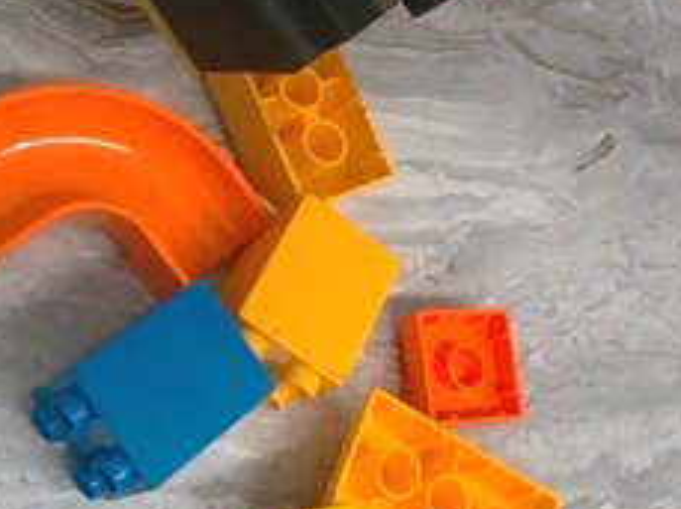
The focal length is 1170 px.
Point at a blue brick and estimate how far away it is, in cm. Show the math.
Pixel: (156, 388)
Edge pixels: (77, 454), (243, 333)
Size in the image = √((243 − 77)² + (454 − 333)²) = 205 px
Actual size ≈ 4.5 cm
Distance from the camera = focal length × actual size ÷ size in the image = 1170 × 4.5 ÷ 205 = 25.7 cm
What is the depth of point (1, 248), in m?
0.269
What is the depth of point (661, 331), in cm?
38.3
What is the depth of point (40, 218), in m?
0.272
